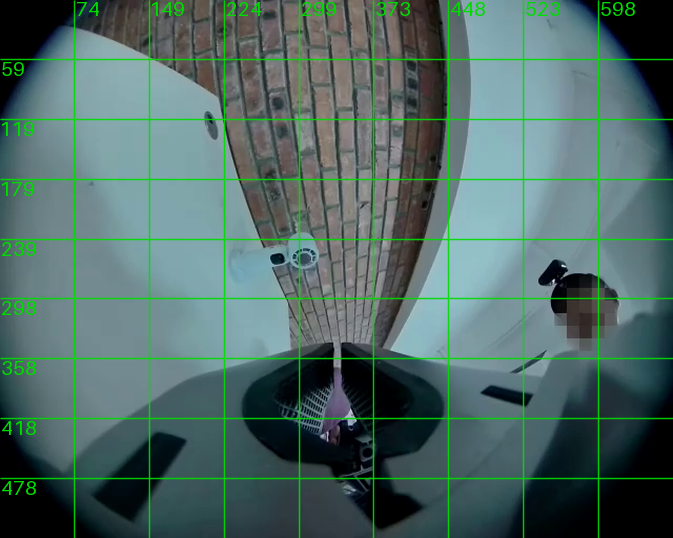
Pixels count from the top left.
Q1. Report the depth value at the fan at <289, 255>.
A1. Estimated at 306 millimetres.

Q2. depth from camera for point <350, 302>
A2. Somewhere near 899 millimetres.

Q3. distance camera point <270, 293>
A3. Close to 524 millimetres.

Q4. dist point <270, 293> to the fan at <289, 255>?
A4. I'd say 279 millimetres.

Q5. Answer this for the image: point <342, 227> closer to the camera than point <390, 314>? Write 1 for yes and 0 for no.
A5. 1

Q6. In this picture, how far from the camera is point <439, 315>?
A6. Its depth is about 1112 millimetres.

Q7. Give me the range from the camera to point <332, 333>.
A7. Around 1099 millimetres.

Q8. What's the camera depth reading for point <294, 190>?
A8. Approximately 452 millimetres.

